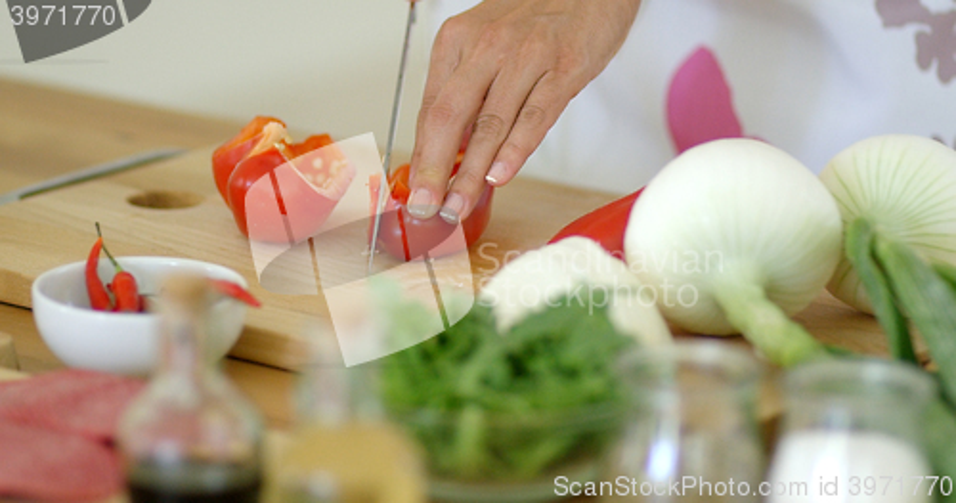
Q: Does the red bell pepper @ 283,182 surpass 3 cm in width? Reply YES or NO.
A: YES.
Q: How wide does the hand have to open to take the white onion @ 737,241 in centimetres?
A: 9
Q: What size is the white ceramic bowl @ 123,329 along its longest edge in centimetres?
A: 9
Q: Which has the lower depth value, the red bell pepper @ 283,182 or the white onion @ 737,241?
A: white onion
